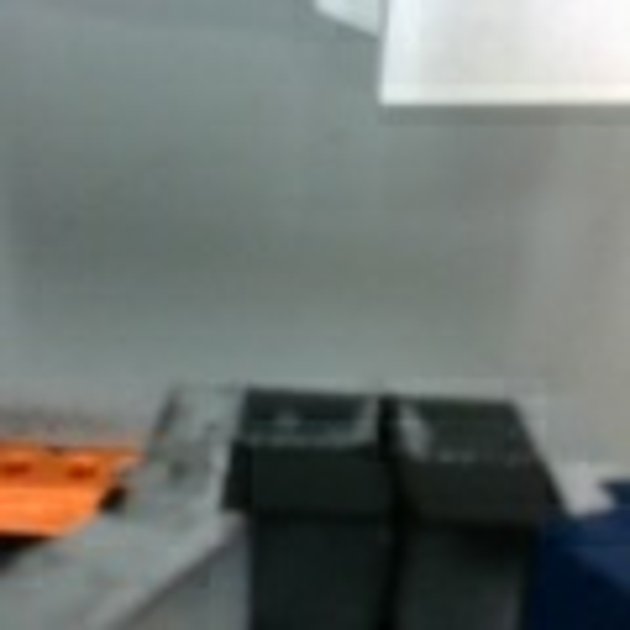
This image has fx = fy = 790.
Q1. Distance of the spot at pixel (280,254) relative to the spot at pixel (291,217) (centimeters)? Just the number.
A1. 0.9

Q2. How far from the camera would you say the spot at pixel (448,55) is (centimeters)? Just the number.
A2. 12.6

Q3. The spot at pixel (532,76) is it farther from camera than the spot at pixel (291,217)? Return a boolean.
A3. false

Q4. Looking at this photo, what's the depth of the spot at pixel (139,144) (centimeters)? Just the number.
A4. 15.9

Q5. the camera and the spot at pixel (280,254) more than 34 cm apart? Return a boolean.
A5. false

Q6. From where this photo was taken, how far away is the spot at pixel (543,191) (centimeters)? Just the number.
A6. 16.3

